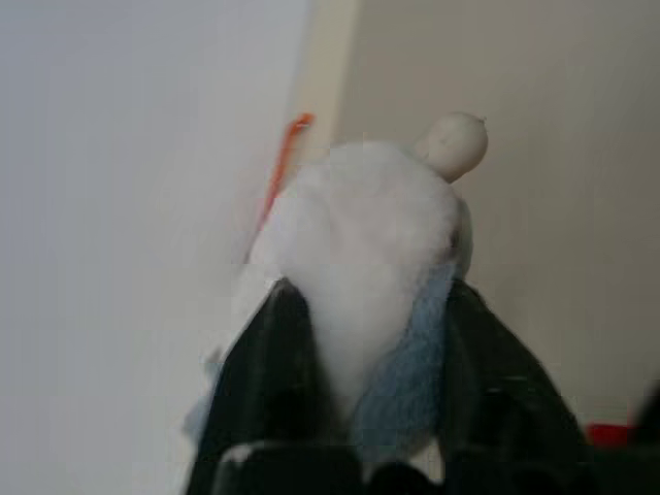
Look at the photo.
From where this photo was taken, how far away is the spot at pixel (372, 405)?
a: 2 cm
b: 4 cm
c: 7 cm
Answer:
c
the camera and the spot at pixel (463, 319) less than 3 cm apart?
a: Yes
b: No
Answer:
b
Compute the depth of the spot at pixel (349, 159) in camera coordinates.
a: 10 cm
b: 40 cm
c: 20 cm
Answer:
a
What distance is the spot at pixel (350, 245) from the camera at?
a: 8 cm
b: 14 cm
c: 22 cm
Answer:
a
